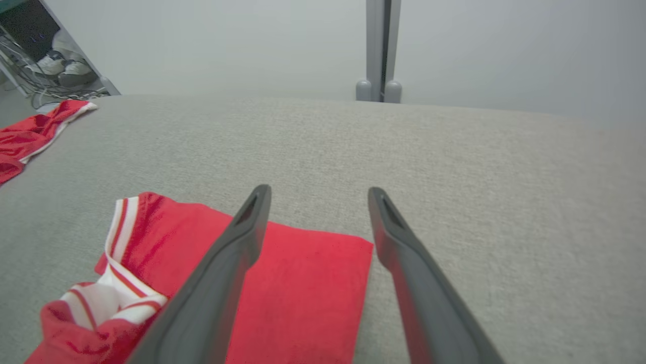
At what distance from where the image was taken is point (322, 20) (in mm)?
512

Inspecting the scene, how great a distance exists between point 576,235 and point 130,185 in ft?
1.383

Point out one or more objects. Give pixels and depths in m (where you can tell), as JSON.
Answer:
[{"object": "folded red garment", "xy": [308, 288], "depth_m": 0.169}, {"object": "crumpled red garment", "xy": [30, 134]}]

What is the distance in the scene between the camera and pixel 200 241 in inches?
7.02

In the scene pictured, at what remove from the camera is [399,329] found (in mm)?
153

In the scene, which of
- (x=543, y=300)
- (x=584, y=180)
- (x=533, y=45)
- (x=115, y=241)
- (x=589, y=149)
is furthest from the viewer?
(x=533, y=45)

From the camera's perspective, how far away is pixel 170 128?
1.142 ft

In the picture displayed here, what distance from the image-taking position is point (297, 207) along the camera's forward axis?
22.2 centimetres

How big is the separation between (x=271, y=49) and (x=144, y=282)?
0.575 metres

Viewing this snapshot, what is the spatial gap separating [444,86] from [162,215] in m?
0.575

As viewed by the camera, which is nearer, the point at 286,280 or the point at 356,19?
the point at 286,280

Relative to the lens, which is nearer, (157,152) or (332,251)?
(332,251)

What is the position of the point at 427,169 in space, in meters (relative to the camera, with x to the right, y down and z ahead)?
(0.101, -0.009, 0.233)

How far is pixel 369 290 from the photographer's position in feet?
0.556

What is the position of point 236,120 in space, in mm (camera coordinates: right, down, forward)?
(-117, -81, 341)

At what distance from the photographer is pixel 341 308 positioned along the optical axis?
0.157 metres

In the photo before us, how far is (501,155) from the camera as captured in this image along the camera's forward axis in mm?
237

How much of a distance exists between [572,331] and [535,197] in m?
0.103
